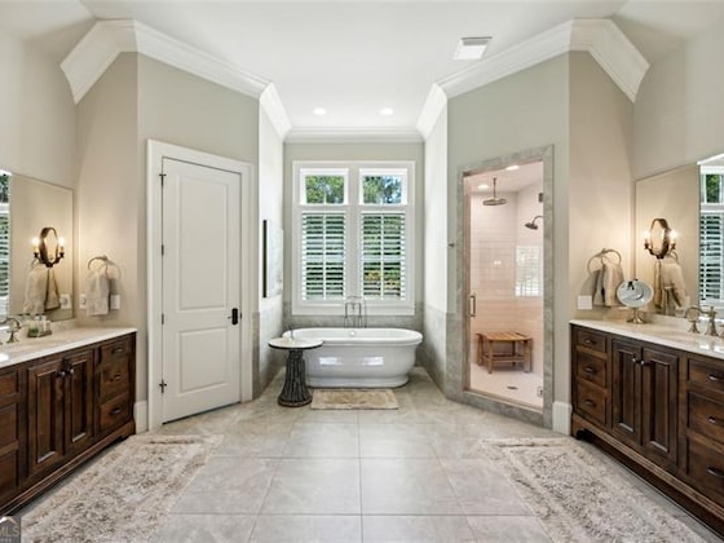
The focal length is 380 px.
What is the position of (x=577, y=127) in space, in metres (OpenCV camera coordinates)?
(1.83, -1.23, 3.28)

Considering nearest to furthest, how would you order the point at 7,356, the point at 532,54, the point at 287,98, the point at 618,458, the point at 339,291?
1. the point at 7,356
2. the point at 618,458
3. the point at 532,54
4. the point at 287,98
5. the point at 339,291

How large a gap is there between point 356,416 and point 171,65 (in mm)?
3693

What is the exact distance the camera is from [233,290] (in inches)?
152

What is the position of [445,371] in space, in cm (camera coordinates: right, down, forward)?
(92, 111, 424)

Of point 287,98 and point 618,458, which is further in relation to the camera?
point 287,98

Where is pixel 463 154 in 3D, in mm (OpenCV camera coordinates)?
(1069, -1237, 4035)

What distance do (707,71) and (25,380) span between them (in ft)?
16.5

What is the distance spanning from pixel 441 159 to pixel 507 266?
203 cm

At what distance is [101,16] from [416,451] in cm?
427

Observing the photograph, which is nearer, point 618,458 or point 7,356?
point 7,356

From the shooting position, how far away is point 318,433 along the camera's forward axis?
10.8ft

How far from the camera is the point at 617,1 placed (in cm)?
291

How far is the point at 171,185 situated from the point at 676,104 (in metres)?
4.25

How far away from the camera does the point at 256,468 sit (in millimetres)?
2709

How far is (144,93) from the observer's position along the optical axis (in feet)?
10.7

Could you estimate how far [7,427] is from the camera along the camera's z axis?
6.88 feet

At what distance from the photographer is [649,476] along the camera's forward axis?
2.60 m

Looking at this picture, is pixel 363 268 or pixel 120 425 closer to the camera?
pixel 120 425

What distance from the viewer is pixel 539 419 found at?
3447mm

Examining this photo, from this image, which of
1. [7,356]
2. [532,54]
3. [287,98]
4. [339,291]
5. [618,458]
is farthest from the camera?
[339,291]

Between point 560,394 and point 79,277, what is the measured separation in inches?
169

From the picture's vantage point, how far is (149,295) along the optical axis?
3264 millimetres
